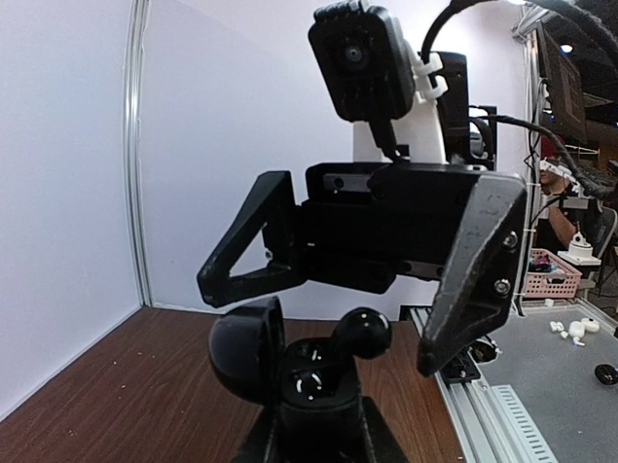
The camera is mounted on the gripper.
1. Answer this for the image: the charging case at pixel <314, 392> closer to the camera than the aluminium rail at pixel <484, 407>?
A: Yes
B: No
A: Yes
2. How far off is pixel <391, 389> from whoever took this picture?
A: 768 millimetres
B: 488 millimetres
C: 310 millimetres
B: 488 millimetres
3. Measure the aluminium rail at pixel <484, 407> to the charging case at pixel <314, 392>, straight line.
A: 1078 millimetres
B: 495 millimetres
B: 495 millimetres
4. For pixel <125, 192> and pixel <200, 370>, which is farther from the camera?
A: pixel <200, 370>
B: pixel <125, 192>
B: pixel <125, 192>
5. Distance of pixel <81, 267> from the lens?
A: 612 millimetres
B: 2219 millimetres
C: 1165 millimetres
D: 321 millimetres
A: 612 millimetres
